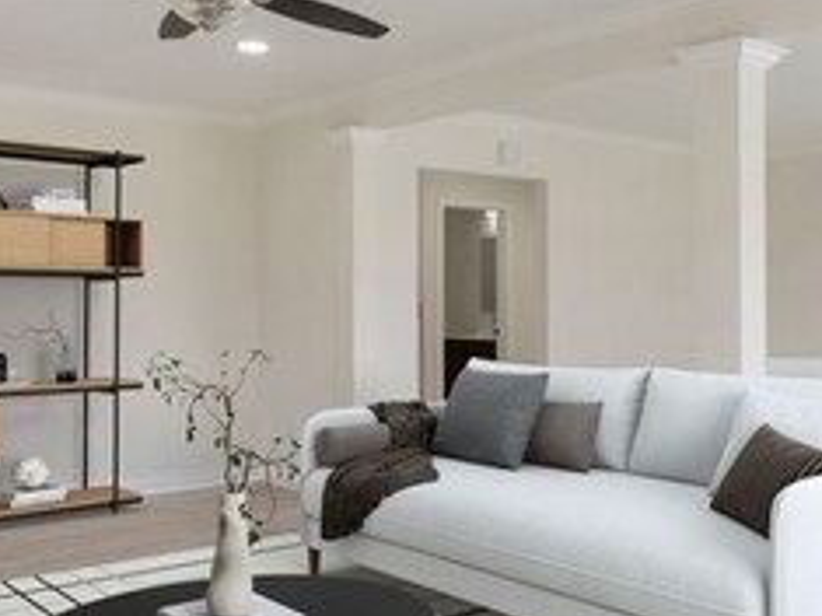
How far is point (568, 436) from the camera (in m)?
4.25
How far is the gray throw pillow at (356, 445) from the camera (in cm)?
443.8
